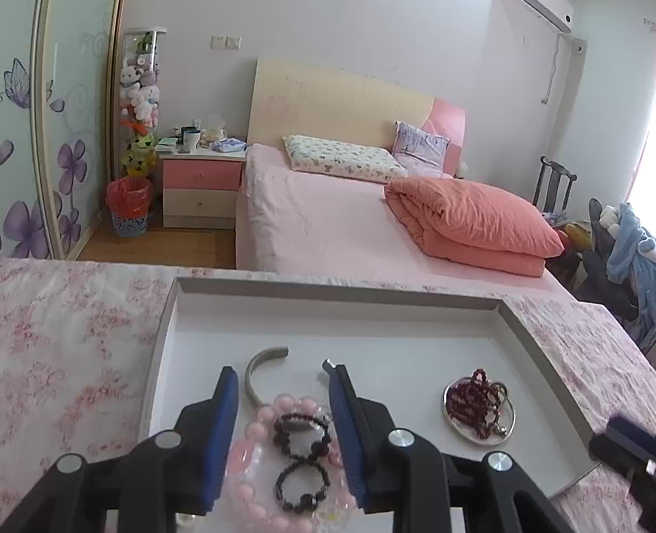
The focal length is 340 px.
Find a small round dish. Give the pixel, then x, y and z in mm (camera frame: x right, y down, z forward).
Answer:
[508, 424], at (156, 126, 230)

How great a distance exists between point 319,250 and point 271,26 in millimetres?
1566

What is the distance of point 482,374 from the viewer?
255mm

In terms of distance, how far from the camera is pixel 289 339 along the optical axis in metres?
0.26

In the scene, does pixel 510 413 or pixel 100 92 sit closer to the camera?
pixel 510 413

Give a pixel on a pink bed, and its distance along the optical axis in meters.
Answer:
(329, 221), 1.251 meters

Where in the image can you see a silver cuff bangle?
(250, 367)

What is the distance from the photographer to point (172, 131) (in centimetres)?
183.4

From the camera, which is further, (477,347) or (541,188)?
(541,188)

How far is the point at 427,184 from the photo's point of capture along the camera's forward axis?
51.47 inches

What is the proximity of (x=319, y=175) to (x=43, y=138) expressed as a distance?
131.5cm

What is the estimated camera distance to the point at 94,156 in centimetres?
152.6

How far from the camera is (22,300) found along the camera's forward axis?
0.21 meters

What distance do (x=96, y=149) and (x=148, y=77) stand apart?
1.701 ft

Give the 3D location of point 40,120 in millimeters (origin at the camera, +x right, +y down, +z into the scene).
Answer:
(-1089, -618, 861)

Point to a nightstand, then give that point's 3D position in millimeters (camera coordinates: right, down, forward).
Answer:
(201,184), at (-688, -464, 1731)

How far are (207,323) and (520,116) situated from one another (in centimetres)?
306.3

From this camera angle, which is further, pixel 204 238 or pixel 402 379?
pixel 204 238

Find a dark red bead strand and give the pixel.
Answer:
(471, 402)

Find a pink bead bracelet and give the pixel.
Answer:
[281, 522]

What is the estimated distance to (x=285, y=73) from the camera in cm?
178.2

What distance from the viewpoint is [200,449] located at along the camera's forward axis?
0.220 ft

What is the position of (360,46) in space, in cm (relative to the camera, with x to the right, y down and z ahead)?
(25.7, -142.3, 183.4)
